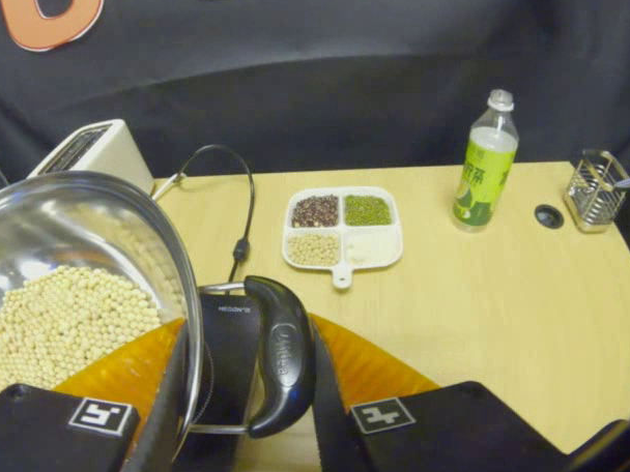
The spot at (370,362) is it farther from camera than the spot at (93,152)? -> No.
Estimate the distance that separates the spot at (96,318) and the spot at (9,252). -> 10.9 cm.
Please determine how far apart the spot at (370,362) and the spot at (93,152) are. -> 44.5 cm.
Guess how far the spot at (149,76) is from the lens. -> 50.6 cm.
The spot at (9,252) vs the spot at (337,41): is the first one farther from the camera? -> No.
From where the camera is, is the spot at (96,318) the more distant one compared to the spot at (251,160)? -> No.
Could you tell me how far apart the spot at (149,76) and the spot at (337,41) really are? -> 36.5 cm.
